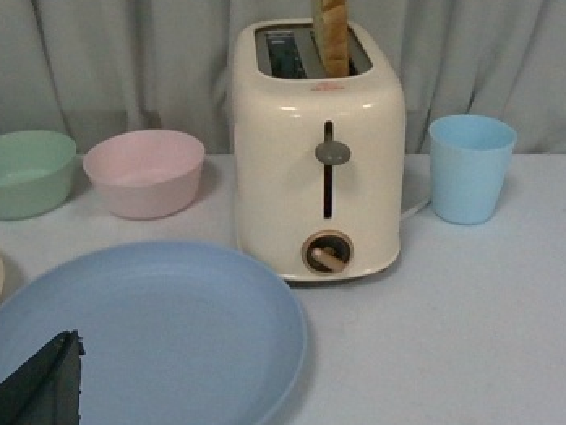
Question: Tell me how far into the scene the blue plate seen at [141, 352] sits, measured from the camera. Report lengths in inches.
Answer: 18.0 in

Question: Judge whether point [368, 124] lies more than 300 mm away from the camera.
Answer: yes

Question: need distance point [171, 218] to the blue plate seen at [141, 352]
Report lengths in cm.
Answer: 18.3 cm

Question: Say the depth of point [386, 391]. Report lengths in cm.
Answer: 43.4 cm

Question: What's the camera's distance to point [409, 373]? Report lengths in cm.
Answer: 44.8 cm

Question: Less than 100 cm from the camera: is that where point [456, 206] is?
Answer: yes

